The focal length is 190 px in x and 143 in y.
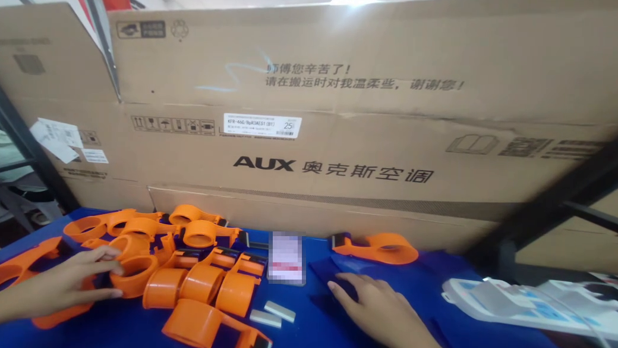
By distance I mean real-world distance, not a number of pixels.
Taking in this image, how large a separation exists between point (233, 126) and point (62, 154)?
0.49 metres

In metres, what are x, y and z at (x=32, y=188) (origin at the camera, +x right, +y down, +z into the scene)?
(-1.561, 0.104, 0.635)

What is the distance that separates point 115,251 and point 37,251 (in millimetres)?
217

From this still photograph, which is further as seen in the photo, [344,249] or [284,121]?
[344,249]

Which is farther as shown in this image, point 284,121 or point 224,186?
point 224,186

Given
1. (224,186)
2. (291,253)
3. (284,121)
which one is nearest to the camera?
(284,121)

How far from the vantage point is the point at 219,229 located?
16.79 inches

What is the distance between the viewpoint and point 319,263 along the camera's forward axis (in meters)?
0.45

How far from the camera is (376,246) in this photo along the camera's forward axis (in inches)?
19.87

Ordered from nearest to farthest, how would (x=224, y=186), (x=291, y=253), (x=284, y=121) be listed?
(x=284, y=121), (x=224, y=186), (x=291, y=253)

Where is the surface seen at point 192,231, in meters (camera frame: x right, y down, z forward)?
(-0.262, 0.177, 0.378)

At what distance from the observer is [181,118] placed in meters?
0.32

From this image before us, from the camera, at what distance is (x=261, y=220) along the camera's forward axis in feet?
1.68

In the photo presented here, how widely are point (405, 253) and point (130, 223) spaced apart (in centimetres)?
64.4

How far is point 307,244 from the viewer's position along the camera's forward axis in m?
0.50

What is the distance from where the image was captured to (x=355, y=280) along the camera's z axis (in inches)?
14.47

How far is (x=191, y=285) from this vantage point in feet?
0.85

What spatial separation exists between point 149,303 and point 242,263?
0.18 metres

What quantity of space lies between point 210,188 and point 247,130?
0.685 feet

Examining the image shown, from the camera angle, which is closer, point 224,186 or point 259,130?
point 259,130

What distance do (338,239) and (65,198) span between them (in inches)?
33.44

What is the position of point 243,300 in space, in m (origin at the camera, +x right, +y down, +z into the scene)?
(-0.095, 0.259, 0.268)

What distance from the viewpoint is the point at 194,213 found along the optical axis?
441 mm
